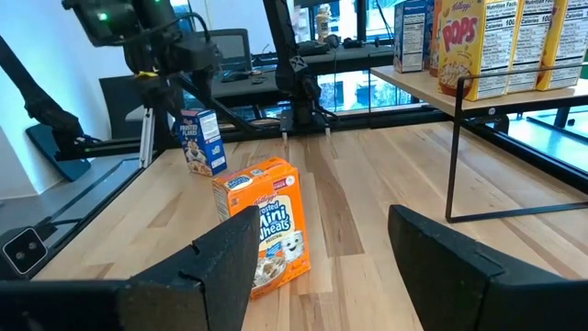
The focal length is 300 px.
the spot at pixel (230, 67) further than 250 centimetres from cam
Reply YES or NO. NO
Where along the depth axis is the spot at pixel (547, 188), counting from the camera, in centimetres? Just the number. 43.3
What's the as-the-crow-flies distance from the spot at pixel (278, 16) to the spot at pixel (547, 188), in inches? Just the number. 22.5
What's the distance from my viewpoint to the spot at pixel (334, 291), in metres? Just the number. 0.301
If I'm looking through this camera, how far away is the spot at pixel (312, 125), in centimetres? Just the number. 75.4
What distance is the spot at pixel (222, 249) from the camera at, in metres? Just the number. 0.072
